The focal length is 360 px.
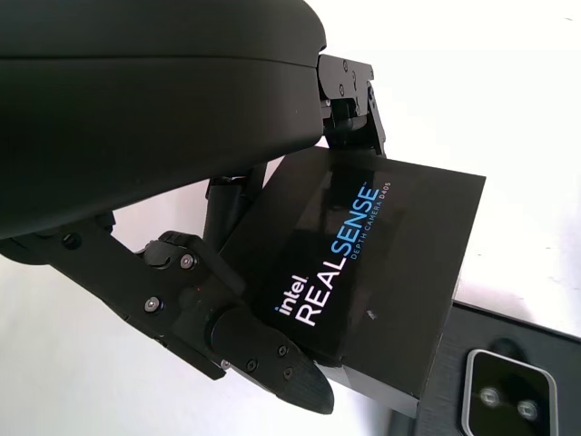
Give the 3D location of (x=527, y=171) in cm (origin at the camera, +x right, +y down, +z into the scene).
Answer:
(21.1, -3.9, 31.4)

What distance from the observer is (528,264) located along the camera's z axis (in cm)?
27.2

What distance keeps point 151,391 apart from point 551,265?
1.001 feet

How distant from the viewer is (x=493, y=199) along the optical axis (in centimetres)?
29.9

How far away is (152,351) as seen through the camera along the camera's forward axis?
24.1 cm

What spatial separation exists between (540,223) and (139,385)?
32.7 cm

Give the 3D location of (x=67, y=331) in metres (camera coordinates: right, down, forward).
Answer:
(-0.157, 0.082, 0.249)

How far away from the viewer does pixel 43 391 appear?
0.765ft

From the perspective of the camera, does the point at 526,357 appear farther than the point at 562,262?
No

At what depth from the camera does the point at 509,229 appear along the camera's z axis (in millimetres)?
286

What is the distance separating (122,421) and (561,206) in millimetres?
370

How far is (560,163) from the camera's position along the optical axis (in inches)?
12.55

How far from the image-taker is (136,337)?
246mm

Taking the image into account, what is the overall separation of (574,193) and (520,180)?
0.045 m

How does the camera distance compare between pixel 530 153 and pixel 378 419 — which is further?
pixel 530 153

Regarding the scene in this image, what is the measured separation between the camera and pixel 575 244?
11.03 inches

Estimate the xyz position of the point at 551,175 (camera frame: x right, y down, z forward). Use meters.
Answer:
(0.231, -0.035, 0.312)

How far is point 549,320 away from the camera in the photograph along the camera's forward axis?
0.252 metres

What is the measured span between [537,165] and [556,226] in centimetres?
6.1

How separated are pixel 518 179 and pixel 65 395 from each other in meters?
0.387
